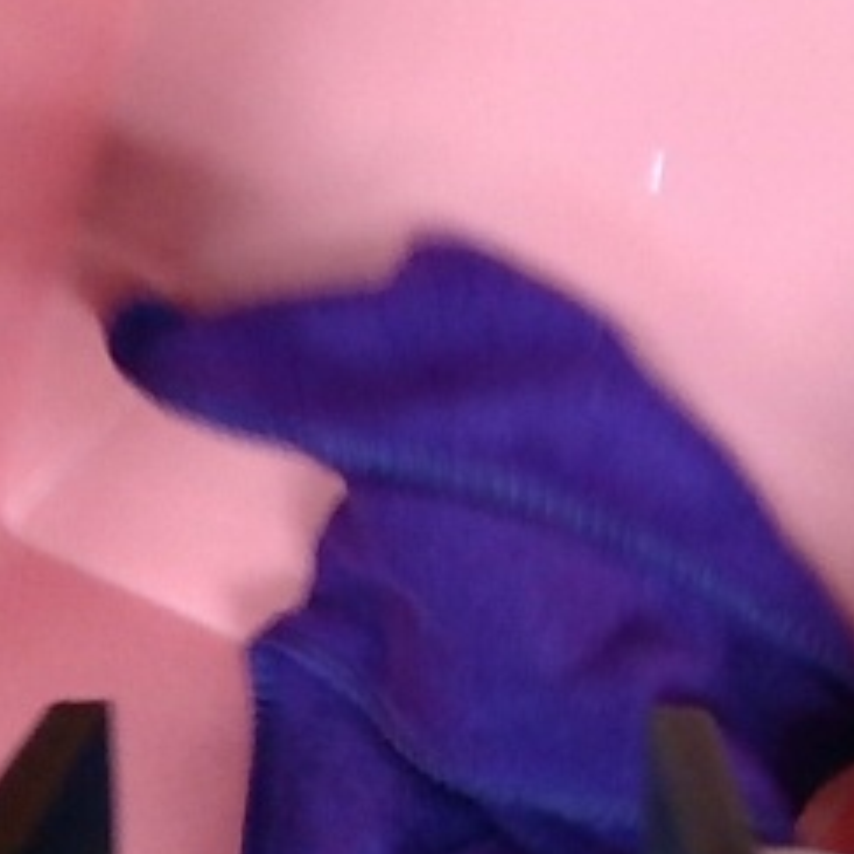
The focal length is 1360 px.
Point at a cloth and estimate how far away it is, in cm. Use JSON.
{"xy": [540, 624], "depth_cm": 27.5}
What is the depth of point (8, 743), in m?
0.287
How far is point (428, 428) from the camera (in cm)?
27.9
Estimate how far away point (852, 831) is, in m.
0.328
